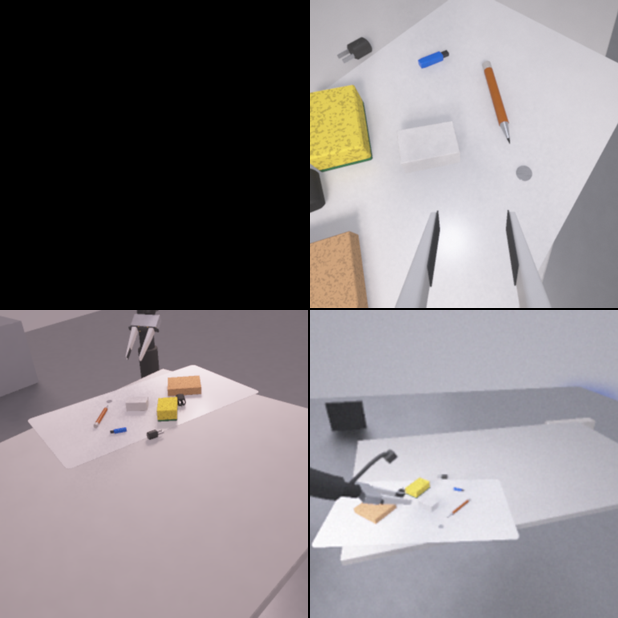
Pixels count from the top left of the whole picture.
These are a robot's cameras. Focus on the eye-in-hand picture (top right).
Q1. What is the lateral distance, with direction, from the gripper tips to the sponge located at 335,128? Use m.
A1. 0.157 left

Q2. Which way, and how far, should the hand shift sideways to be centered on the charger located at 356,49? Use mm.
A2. 170 left

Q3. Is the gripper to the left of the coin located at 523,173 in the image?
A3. Yes

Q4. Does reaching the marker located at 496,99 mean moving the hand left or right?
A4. right

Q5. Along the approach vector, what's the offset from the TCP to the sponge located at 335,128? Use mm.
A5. 143

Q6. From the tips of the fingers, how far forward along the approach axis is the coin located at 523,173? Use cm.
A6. 13.8

